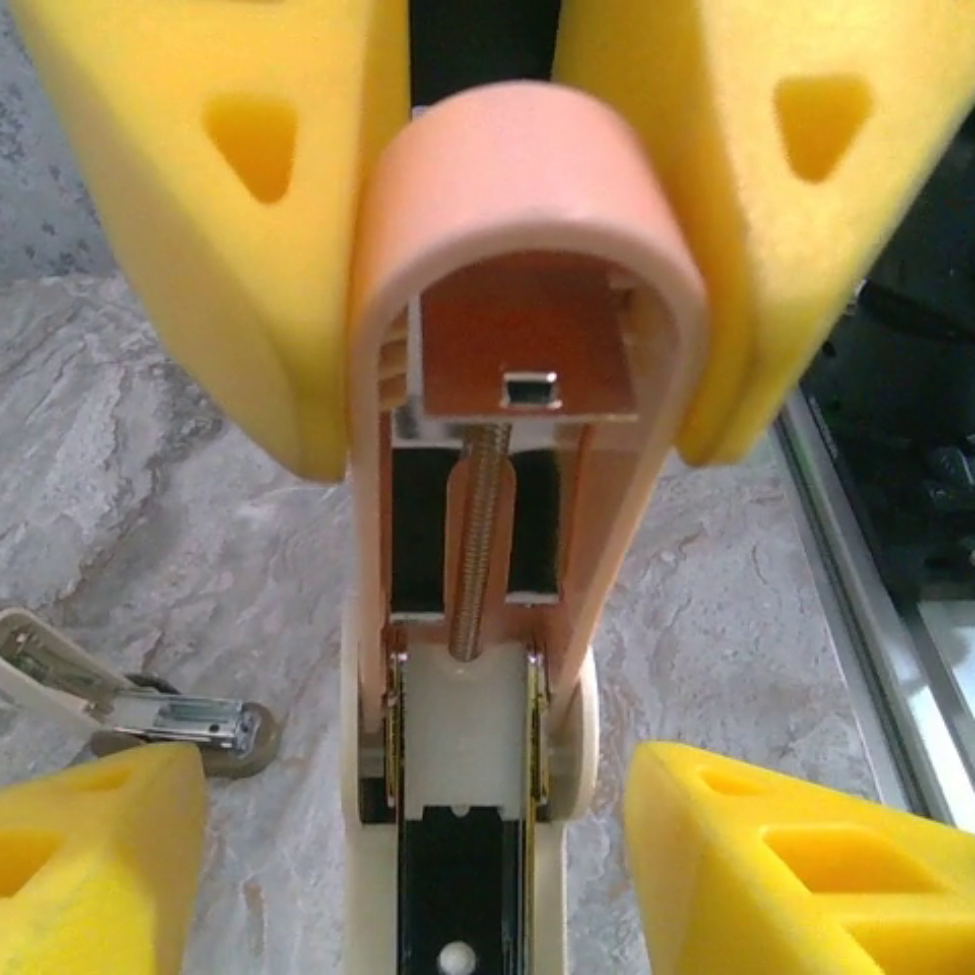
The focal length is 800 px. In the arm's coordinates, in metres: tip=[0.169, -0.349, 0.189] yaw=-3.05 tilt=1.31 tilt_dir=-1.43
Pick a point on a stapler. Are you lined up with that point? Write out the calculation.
Stapler: at (525, 206)
Spot straight below the gripper: (413, 788)
Offset right in the image: about 0.018 m
Offset up in the image: about -0.008 m, ignoring height (the point only appears above the landing spot because of the viewpoint)
Image right, in the arm's axes = (cos(yaw), sin(yaw)) = (cos(-3.05), sin(-3.05)) = (-0.996, -0.091)
Image up, in the arm's axes = (-sin(yaw), cos(yaw)) = (0.091, -0.996)
Move = offset right * image right + offset up * image up = 0.018 * (-0.996, -0.091) + (-0.008) * (0.091, -0.996) = (-0.019, 0.006) m
Goal = tip + move = (0.169, -0.349) + (-0.019, 0.006) = (0.150, -0.343) m
Length of the move = sqrt((-0.019)^2 + 0.006^2) = 0.01992 m
Lined up (within 0.02 m)? 0.01992 < 0.02, so yes
